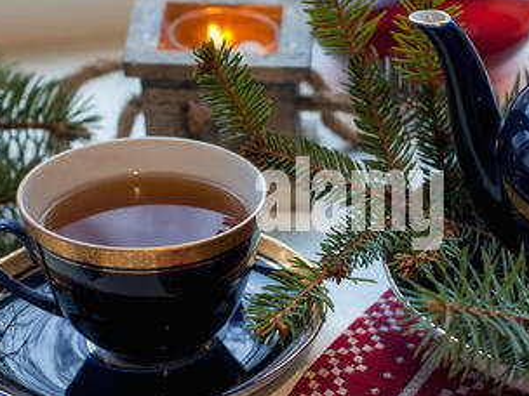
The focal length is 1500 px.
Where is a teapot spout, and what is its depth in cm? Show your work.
Location: (468, 112)
Opposite edges: (441, 11), (500, 228)
Size in pixels = √((500 - 441)² + (228 - 11)²) = 225 px
True size ≈ 9.1 cm
Depth = focal length × true size / size in pixels = 1500 × 9.1 / 225 = 60.7 cm
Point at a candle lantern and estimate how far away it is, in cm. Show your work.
Location: (220, 23)
Opposite edges: (124, 61), (310, 46)
Size in pixels = √((310 - 124)² + (61 - 46)²) = 187 px
True size ≈ 9.3 cm
Depth = focal length × true size / size in pixels = 1500 × 9.3 / 187 = 74.6 cm
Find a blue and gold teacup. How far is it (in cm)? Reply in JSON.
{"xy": [134, 277], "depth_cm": 56.4}
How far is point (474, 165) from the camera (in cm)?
60.9
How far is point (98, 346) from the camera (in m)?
0.599
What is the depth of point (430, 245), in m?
0.616
